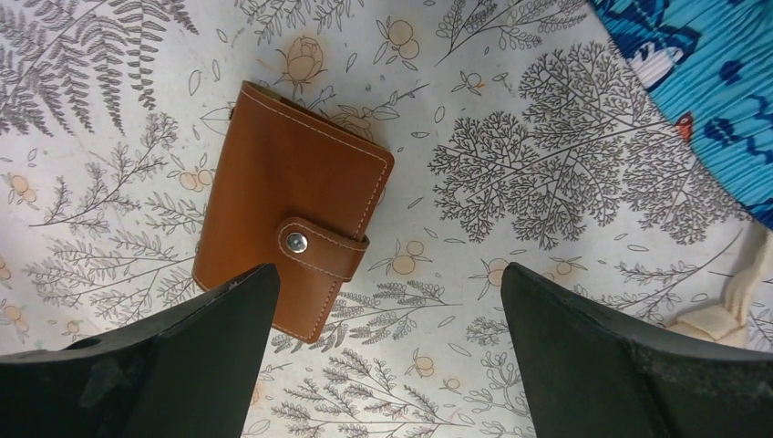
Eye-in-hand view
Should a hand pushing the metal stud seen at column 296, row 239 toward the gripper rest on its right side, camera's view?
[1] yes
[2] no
[2]
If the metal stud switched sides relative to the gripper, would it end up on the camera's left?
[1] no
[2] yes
[1]
